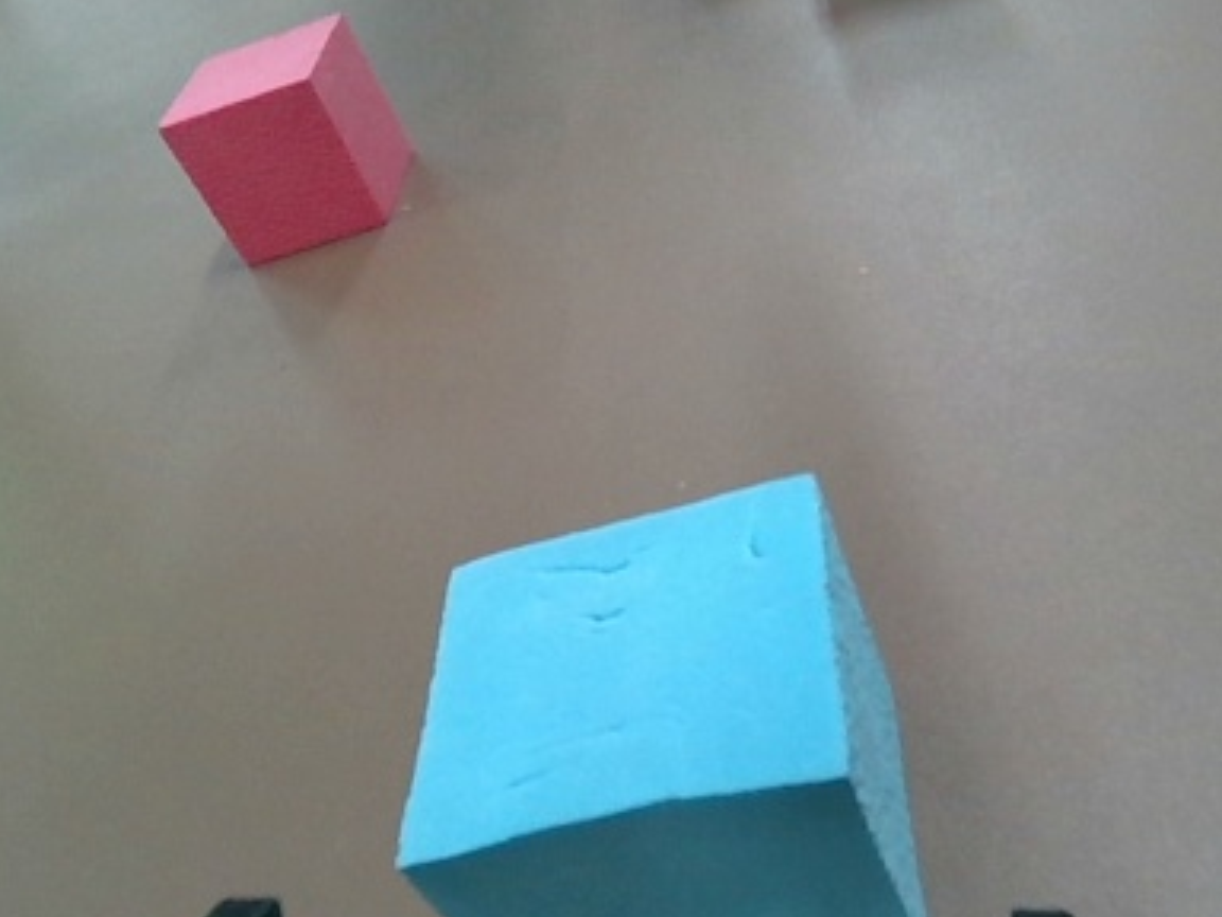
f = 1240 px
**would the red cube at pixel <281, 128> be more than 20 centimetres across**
no

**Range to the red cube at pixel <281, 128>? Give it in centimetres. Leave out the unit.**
43.6

